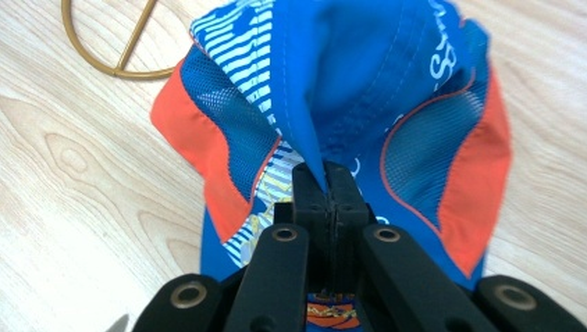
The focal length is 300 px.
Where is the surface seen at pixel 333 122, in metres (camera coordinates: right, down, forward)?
(0.014, -0.016, 0.110)

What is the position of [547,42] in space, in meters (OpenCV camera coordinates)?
(0.163, -0.080, 0.193)

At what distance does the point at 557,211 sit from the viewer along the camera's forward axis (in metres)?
0.173

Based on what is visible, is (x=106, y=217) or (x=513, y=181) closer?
(x=513, y=181)

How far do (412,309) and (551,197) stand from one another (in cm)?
18.1

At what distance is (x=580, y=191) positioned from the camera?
17.4 centimetres

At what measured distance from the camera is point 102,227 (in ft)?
0.655

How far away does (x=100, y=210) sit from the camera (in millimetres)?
202

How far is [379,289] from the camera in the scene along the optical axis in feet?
0.197

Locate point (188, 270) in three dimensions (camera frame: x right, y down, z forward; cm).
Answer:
(-6.5, 6.5, 18.8)

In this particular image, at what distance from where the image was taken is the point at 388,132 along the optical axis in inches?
5.11

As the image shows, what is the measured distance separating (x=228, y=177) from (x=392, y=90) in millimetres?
82

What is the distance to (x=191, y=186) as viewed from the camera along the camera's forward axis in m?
0.199

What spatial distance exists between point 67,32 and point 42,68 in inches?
1.34

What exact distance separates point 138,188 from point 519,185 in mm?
239

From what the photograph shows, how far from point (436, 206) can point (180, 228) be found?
0.497ft

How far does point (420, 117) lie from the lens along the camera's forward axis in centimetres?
14.2

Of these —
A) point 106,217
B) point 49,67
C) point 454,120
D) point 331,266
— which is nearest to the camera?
point 331,266

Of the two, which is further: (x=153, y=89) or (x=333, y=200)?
(x=153, y=89)

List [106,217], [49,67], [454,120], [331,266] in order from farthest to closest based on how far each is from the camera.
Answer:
[49,67] > [106,217] > [454,120] > [331,266]

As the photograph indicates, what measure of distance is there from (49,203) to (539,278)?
1.017 ft

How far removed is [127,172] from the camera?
20.6cm

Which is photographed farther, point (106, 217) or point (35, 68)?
point (35, 68)
